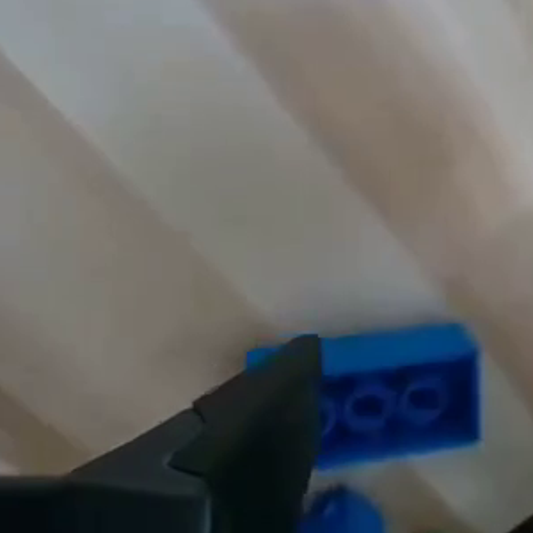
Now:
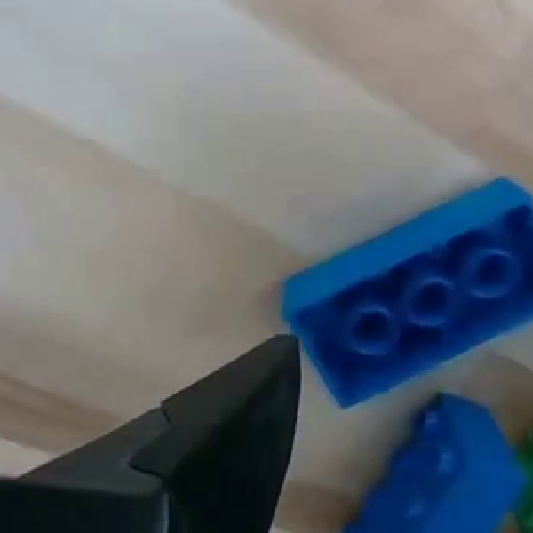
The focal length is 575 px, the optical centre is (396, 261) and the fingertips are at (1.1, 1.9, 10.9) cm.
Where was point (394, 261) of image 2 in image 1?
[347, 368]
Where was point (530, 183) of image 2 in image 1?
[479, 332]
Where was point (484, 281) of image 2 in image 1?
[416, 406]
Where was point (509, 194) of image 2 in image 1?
[460, 338]
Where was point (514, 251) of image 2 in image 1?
[447, 389]
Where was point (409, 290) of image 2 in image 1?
[353, 394]
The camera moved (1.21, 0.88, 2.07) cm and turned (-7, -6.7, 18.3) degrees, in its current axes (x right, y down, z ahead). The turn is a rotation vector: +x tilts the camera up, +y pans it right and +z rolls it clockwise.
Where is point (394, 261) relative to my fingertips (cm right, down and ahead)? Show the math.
Same point in image 1: (347, 368)
Lens distortion: small
Without the rotation = (347, 368) rotated by (7, 6.7, -18.3) degrees = (438, 297)
Shift in x = 438 − 394 = 44 px
Pixels from centre = 438 − 396 = 42 px
Depth = (focal length × move right − pixels from centre × move ahead) / shift = (575 × 1.21 − 42 × 2.07) / 44 = (695.75 − 86.94) / 44 = 608.81 / 44 = 13.8 cm
Right of the camera = (x − centre x) × depth / focal length = (394 − 396) × 13.8 / 575 = 0.0 cm
Down from the camera = (y − centre y) × depth / focal length = (261 − 261) × 13.8 / 575 = 0.0 cm
From the fingertips = (right, down, depth) − fingertips = (0.0, 0.0, 13.8) − (1.1, 1.9, 10.9) = (-1.1, -1.9, 2.9) cm
Between the fingers? no
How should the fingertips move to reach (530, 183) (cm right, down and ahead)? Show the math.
Same point in image 1: (479, 332)
Lens distortion: small
Without the rotation = (479, 332) rotated by (7, 6.7, -18.3) degrees = (555, 222)
Shift in y = 222 − 183 = 39 px
Pixels from centre = 222 − 261 = -39 px
Depth = (focal length × move down − pixels from centre × move ahead) / shift = (575 × 0.88 − (-39) × 2.07) / 39 = (506 − (-80.73)) / 39 = 586.73 / 39 = 15.0 cm
Right of the camera = (x − centre x) × depth / focal length = (530 − 396) × 15.0 / 575 = 3.5 cm
Down from the camera = (y − centre y) × depth / focal length = (183 − 261) × 15.0 / 575 = -2.0 cm
From the fingertips = (right, down, depth) − fingertips = (3.5, -2.0, 15.0) − (1.1, 1.9, 10.9) = (2.4, -3.9, 4.1) cm
Between the fingers? no
